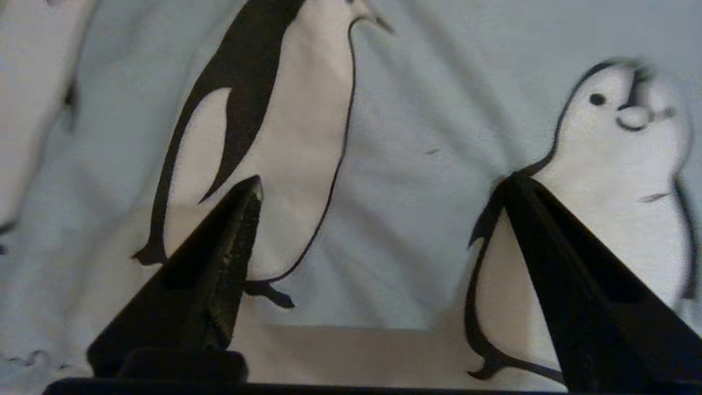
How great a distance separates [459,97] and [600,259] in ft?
0.201

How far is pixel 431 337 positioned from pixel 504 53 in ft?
0.313

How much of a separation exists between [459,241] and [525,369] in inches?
1.81

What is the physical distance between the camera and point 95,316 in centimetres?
13.2

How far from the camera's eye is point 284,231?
121 millimetres

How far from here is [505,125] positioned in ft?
0.378

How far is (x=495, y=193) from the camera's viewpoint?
0.116m

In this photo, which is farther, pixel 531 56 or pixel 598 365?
pixel 531 56

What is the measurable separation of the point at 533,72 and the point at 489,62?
0.60 inches

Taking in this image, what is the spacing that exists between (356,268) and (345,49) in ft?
0.236

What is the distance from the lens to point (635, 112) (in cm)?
12.0

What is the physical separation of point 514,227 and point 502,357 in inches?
1.67

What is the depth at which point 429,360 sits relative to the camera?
117 mm

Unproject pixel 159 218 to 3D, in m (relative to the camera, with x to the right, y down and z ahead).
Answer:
(-0.069, 0.005, 0.128)

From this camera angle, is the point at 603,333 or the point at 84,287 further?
the point at 84,287

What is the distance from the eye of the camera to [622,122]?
4.69 inches

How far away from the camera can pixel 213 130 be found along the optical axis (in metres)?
0.125

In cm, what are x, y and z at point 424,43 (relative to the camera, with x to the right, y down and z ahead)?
(2.3, -5.2, 11.6)

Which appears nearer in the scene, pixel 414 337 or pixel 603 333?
pixel 603 333

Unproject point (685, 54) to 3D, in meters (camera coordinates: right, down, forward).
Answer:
(0.110, -0.050, 0.119)

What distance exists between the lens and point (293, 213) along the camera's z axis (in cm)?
12.1
